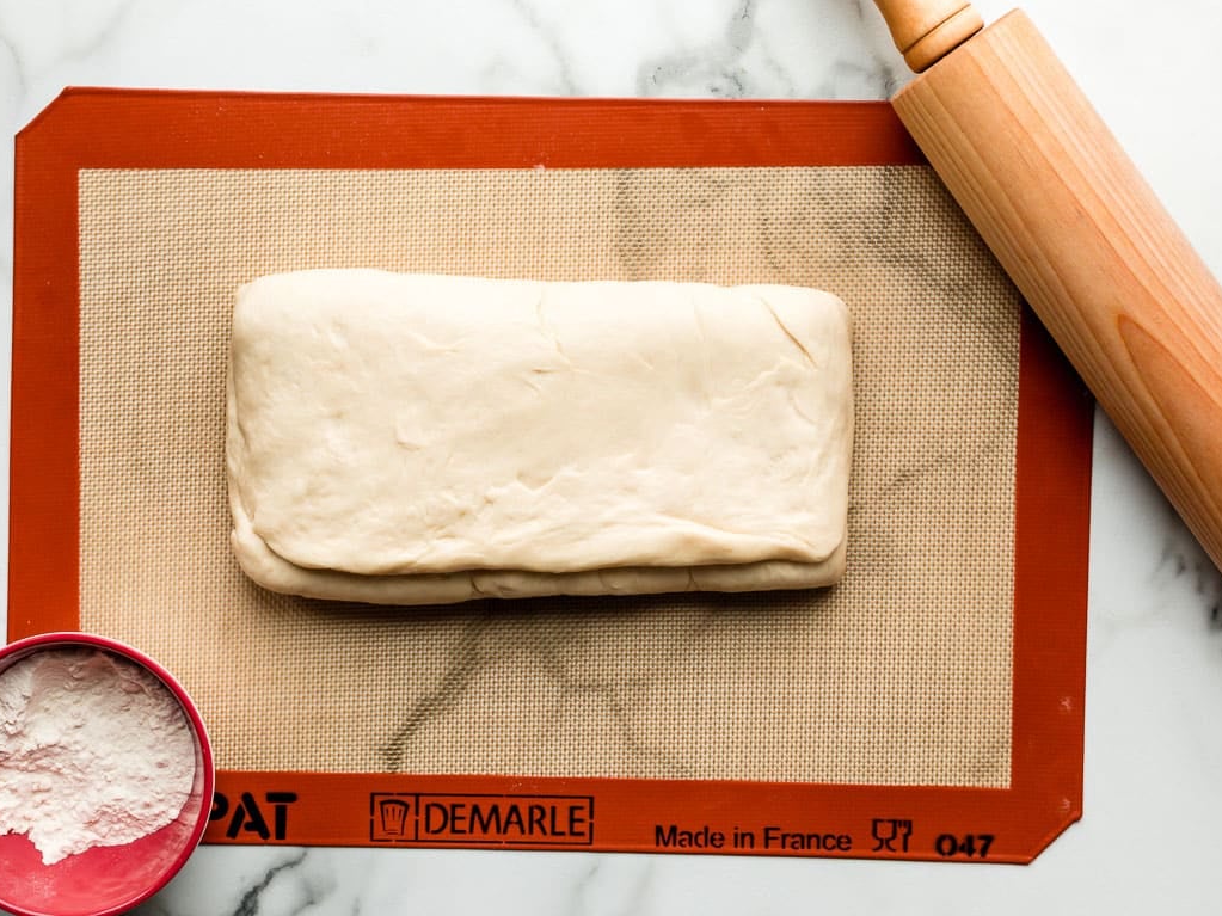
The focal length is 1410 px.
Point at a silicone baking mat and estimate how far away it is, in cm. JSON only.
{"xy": [559, 674], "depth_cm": 56.2}
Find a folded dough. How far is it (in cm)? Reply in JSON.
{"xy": [536, 438], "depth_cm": 52.4}
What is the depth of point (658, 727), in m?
0.56
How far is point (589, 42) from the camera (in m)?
0.56
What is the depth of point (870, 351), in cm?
55.8
